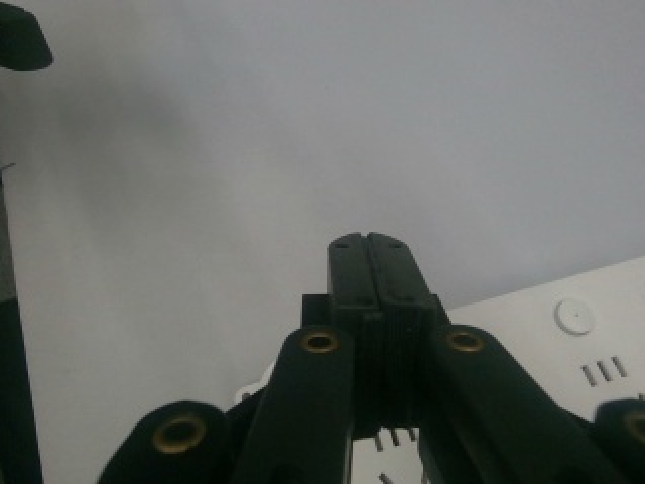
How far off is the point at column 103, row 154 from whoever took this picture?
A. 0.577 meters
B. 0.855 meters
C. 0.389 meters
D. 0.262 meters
D.
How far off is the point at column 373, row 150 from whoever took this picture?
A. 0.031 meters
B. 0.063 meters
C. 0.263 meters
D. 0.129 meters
C.
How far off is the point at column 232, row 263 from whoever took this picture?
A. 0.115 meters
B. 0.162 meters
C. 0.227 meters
C.
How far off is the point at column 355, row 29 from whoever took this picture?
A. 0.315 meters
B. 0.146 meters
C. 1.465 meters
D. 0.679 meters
A.
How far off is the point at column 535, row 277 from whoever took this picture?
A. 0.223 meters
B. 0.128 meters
A.
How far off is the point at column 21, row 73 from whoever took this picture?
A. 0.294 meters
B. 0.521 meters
A.
